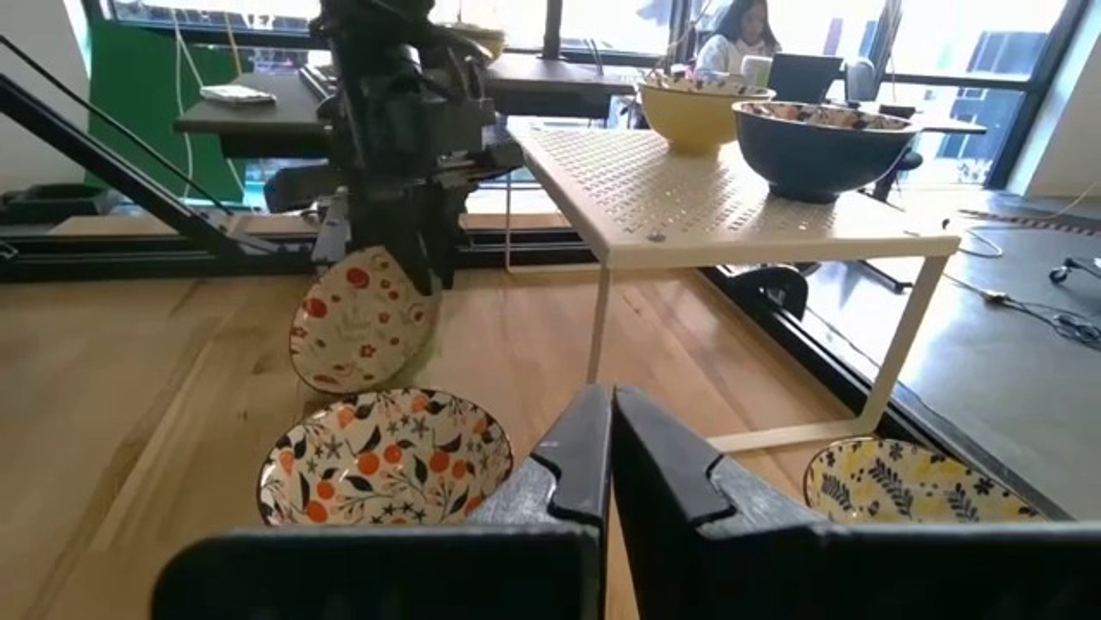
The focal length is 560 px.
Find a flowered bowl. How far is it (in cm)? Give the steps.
Pixel: (878, 481)
Edges: (804, 481), (995, 481)
Size in the image = 995 − 804 = 191 px
Actual size ≈ 10.5 cm
Distance = focal length × actual size ÷ size in the image = 560 × 10.5 ÷ 191 = 30.8 cm
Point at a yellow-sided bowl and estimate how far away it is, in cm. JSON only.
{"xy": [685, 104], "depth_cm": 46.1}
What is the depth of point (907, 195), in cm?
373.4
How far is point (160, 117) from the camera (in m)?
2.735
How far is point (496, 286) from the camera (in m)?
0.587
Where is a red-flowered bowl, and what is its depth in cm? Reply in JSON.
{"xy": [365, 317], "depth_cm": 42.4}
